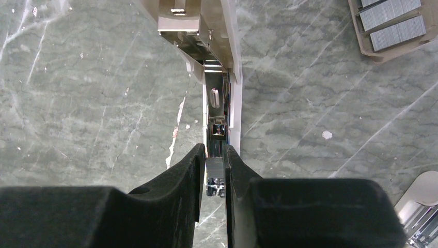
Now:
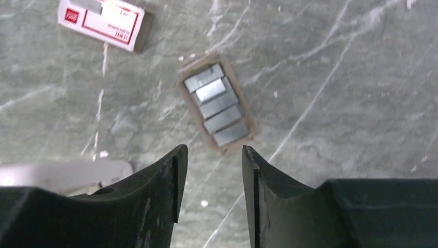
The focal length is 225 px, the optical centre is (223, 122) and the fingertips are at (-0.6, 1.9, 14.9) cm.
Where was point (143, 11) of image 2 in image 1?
out of view
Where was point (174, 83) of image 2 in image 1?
out of view
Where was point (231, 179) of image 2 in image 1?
[373, 105]
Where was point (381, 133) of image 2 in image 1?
out of view
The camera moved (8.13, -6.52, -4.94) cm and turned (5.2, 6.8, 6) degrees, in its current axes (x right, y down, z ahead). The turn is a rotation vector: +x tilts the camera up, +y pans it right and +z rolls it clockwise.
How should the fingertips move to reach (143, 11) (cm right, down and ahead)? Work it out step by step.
Match in image 1: out of view, so can't triangulate
Estimated depth ≈ 18.2 cm
Right of the camera = (x − centre x) × depth / focal length = (143 − 223) × 18.2 / 225 = -6.5 cm
Down from the camera = (y − centre y) × depth / focal length = (11 − 122) × 18.2 / 225 = -9.0 cm
From the fingertips = (right, down, depth) − fingertips = (-6.5, -9.0, 18.2) − (-0.6, 1.9, 14.9) = (-5.9, -10.9, 3.3) cm
Would closing now pinch that exact spot? no
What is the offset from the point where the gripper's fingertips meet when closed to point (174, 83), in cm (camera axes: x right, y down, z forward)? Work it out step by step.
Match in image 1: out of view, so can't triangulate
Estimated depth ≈ 20.9 cm
Right of the camera = (x − centre x) × depth / focal length = (174 − 223) × 20.9 / 225 = -4.6 cm
Down from the camera = (y − centre y) × depth / focal length = (83 − 122) × 20.9 / 225 = -3.6 cm
From the fingertips = (right, down, depth) − fingertips = (-4.6, -3.6, 20.9) − (-0.6, 1.9, 14.9) = (-4.0, -5.5, 6.0) cm
Would closing now pinch that exact spot? no
